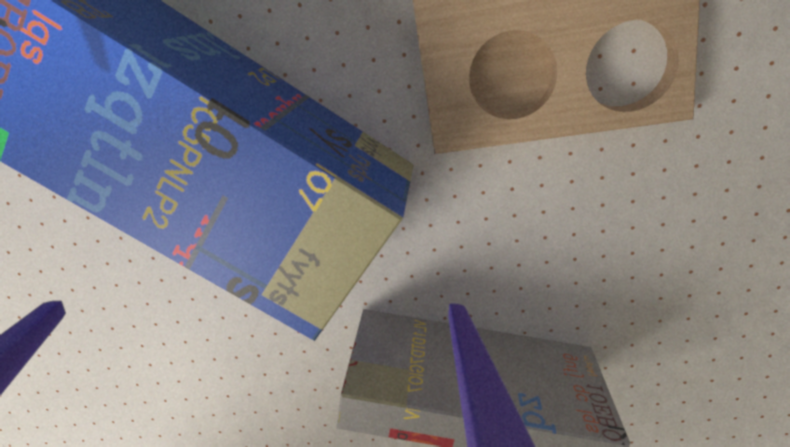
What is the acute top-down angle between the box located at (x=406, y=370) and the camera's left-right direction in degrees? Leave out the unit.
8
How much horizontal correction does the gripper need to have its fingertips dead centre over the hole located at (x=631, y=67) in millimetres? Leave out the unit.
112
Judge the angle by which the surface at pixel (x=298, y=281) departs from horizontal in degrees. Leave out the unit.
0
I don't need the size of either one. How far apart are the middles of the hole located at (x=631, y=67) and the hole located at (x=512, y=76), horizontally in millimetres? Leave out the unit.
39
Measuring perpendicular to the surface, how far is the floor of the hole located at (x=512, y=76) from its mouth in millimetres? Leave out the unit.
9
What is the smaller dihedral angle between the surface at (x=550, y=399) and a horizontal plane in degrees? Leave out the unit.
90
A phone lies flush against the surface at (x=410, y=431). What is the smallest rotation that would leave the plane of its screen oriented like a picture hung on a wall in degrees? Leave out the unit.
90
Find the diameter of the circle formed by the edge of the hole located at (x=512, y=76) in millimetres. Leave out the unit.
29
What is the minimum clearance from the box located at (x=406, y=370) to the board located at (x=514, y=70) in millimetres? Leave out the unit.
77
